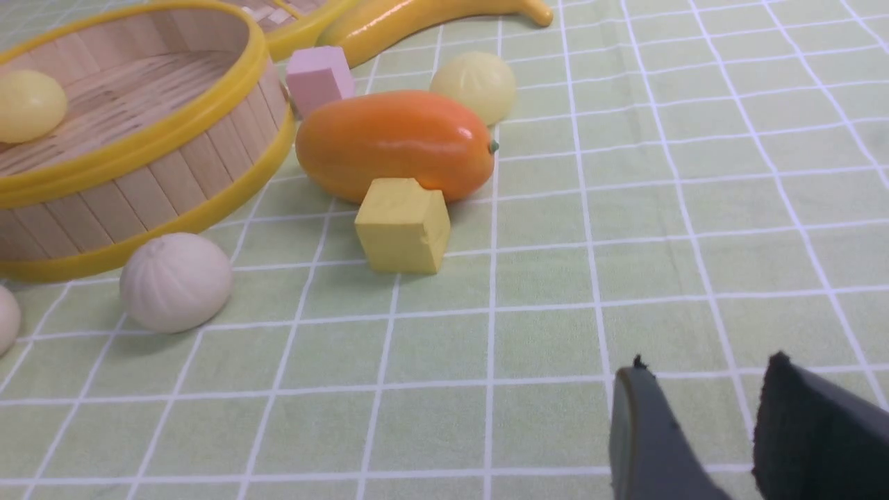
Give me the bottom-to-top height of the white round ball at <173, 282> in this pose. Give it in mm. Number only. 40
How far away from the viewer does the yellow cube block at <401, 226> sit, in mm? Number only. 291
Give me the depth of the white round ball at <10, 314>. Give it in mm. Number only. 329
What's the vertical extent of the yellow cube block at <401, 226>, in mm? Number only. 34
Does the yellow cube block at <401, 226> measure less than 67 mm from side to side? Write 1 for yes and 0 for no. 1
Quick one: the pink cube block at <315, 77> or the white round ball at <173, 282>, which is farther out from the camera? pink cube block
